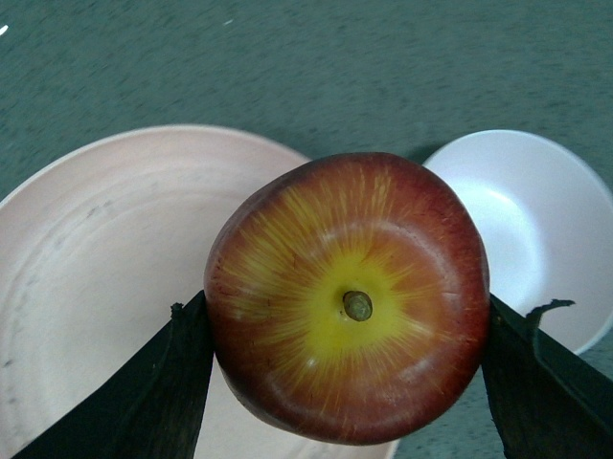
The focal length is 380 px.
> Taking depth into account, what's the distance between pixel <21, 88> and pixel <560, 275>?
My estimate is 13.1 in.
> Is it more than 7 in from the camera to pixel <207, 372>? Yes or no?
no
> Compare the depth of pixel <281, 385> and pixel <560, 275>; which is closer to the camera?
That would be pixel <281, 385>.
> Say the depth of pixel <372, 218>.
Roughly 3.4 in from the viewpoint.
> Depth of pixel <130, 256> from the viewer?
Maybe 8.0 in.
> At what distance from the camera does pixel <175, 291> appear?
Close to 8.0 in.
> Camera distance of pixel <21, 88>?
That's 8.9 in.
